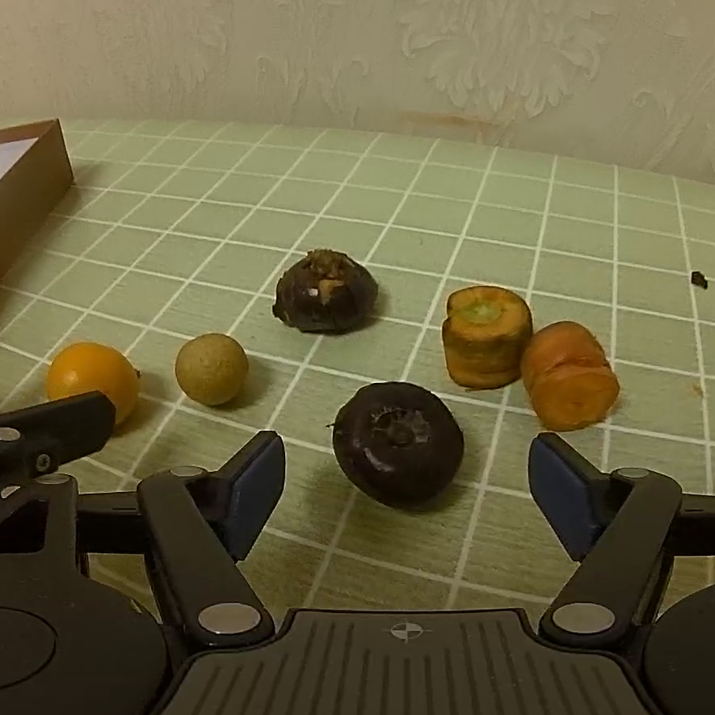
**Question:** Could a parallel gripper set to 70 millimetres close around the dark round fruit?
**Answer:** yes

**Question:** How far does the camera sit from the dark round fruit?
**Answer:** Around 171 millimetres.

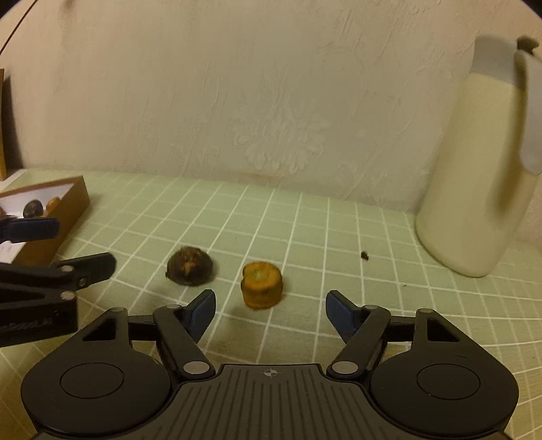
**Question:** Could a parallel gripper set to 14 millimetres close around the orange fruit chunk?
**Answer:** no

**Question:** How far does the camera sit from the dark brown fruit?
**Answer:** Around 202 millimetres.

